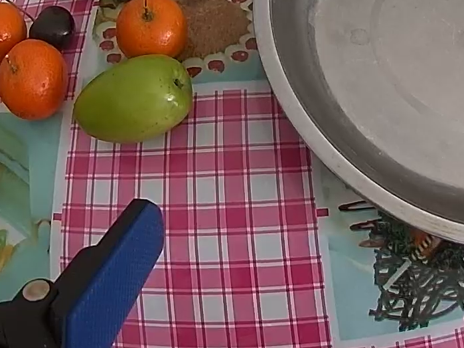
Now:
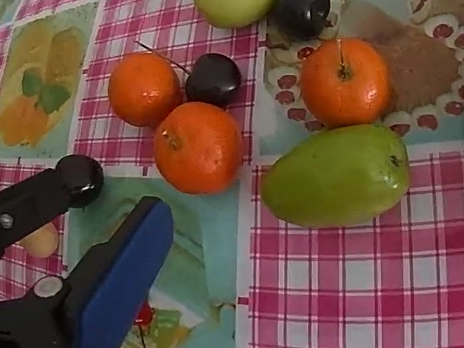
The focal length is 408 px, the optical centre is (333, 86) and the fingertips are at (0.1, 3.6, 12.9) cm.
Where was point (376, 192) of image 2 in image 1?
[161, 108]
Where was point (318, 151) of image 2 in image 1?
[117, 71]
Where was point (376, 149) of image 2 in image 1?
[161, 70]
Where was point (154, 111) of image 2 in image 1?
[3, 50]
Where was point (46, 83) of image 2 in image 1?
out of view
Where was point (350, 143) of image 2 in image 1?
[142, 65]
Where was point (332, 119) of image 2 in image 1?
[134, 52]
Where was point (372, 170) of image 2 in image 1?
[158, 88]
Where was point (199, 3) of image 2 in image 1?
out of view
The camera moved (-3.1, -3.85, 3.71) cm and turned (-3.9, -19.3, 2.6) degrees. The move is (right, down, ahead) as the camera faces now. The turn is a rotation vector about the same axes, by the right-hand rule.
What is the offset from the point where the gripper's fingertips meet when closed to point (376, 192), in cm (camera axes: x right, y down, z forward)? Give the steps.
Match in image 1: (161, 108)
Lens distortion: large, but it mostly cancels out here
With the camera's turn undone = (161, 108) rotated by (3.9, 19.3, -2.6) degrees = (308, 84)
Disparity in y = 84 − 192 = -108 px
Pixels from centre = 84 − 86 = -2 px
Depth = (focal length × move down − pixels from centre × move ahead) ÷ disparity = (408 × (-3.85) − (-2) × 3.71) ÷ (-108) = (-1570.8 − (-7.42)) ÷ (-108) = -1563.38 ÷ (-108) = 14.5 cm
Right of the camera = (x − centre x) × depth ÷ focal length = (376 − 333) × 14.5 ÷ 408 = 1.5 cm
Down from the camera = (y − centre y) × depth ÷ focal length = (192 − 86) × 14.5 ÷ 408 = 3.8 cm
Offset = (right, down, depth) − fingertips = (1.5, 3.8, 14.5) − (0.1, 3.6, 12.9) = (1.4, 0.2, 1.6) cm
Would the fingertips close on that exact spot? maybe
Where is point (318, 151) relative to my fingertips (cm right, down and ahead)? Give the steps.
Match in image 1: (117, 71)
Lens distortion: large, but it mostly cancels out here
With the camera's turn undone = (117, 71) rotated by (3.9, 19.3, -2.6) degrees = (270, 52)
Disparity in y = 52 − 151 = -99 px
Pixels from centre = 52 − 86 = -34 px
Depth = (focal length × move down − pixels from centre × move ahead) ÷ disparity = (408 × (-3.85) − (-34) × 3.71) ÷ (-99) = (-1570.8 − (-126.14)) ÷ (-99) = -1444.66 ÷ (-99) = 14.6 cm
Right of the camera = (x − centre x) × depth ÷ focal length = (318 − 333) × 14.6 ÷ 408 = -0.5 cm
Down from the camera = (y − centre y) × depth ÷ focal length = (151 − 86) × 14.6 ÷ 408 = 2.3 cm
Offset = (right, down, depth) − fingertips = (-0.5, 2.3, 14.6) − (0.1, 3.6, 12.9) = (-0.6, -1.3, 1.7) cm
Would the fingertips close on that exact spot? no
